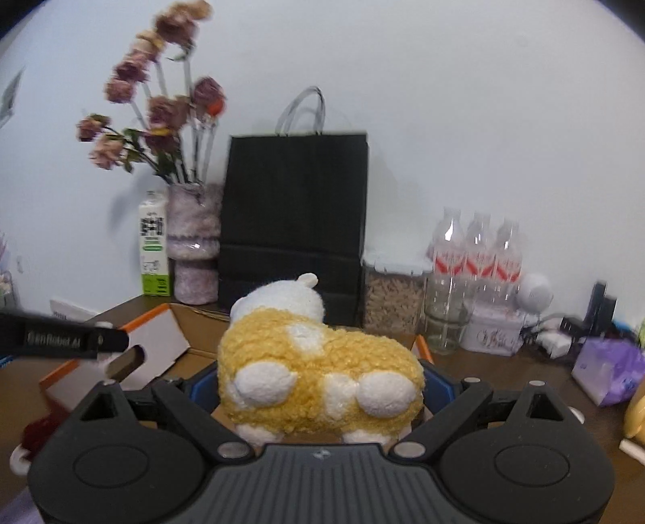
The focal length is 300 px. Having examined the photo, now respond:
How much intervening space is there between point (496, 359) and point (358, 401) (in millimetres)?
426

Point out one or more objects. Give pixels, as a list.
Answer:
- purple pack (608, 371)

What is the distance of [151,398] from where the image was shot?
0.258 feet

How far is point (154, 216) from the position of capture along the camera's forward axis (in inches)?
21.67

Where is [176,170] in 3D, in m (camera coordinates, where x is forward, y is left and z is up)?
(0.483, 0.274, 0.227)

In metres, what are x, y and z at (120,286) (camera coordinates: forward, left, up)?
(0.751, 0.606, 0.016)

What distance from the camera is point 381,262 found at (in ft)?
1.514

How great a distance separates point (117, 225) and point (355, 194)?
0.687 m

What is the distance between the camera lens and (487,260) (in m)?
0.486

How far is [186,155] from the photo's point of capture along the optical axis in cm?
50.3

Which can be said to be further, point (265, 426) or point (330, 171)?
point (330, 171)

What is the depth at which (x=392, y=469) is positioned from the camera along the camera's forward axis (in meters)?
0.050

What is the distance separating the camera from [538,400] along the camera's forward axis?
2.83 inches

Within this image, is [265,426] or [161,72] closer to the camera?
[265,426]

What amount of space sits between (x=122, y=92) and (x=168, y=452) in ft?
2.102

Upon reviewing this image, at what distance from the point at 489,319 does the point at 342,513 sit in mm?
476

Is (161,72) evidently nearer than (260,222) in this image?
No

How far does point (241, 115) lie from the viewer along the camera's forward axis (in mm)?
547
